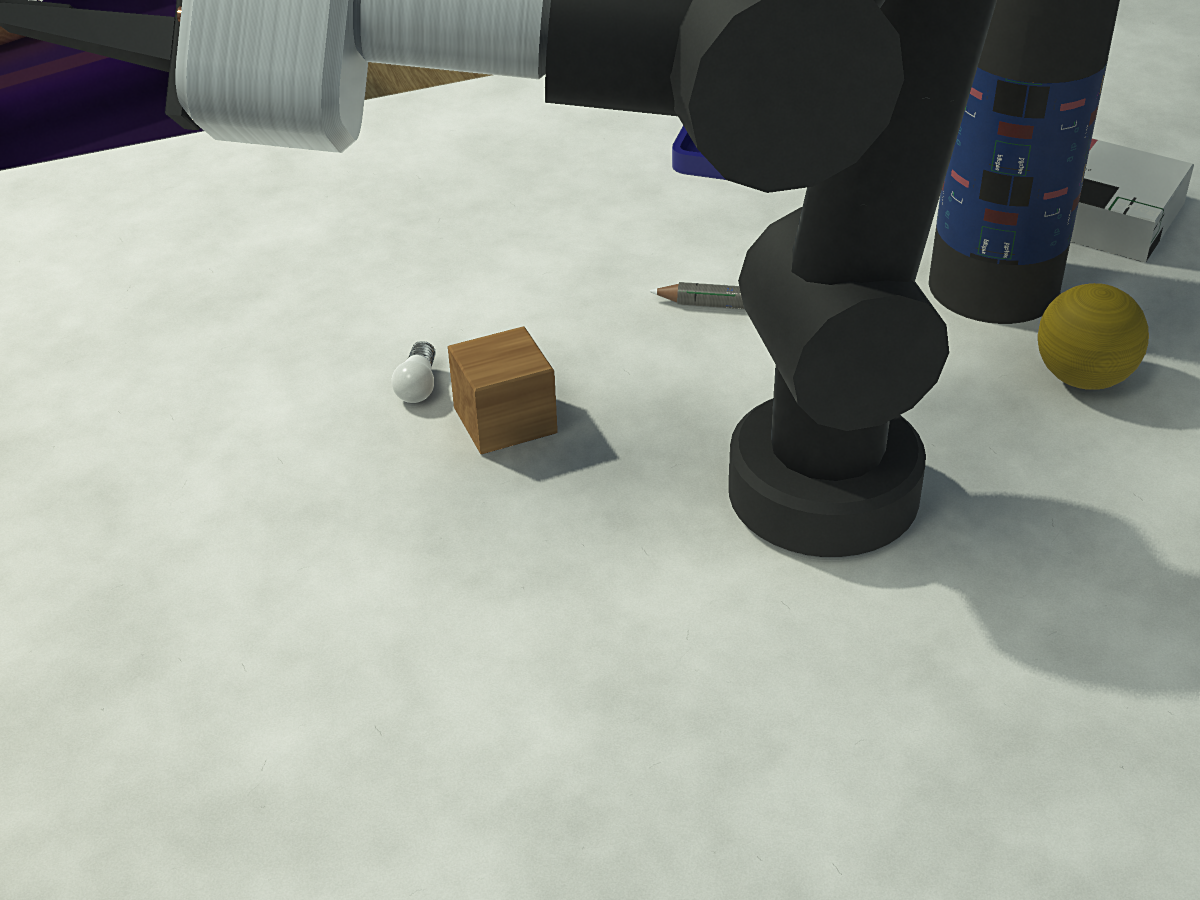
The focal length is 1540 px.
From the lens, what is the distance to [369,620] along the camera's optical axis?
71.4cm

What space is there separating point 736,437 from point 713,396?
0.084m

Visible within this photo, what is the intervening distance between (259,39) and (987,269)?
0.496 m

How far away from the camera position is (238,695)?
2.233 feet

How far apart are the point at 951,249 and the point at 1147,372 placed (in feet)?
0.416

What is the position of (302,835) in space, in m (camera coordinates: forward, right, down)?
(0.623, -0.120, 0.156)

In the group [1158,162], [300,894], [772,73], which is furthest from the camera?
[1158,162]

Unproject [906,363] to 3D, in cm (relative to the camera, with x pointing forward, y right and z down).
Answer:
(67.7, 13.5, -3.8)

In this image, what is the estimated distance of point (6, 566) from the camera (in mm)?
747

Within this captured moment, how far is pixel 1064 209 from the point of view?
33.22 inches

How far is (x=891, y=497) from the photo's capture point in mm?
723

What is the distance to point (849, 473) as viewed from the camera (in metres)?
0.728

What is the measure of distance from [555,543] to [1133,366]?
320 mm

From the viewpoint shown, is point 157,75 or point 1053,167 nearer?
point 1053,167

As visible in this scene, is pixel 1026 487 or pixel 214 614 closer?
pixel 214 614

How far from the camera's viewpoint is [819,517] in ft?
2.359

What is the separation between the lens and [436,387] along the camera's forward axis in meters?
0.849
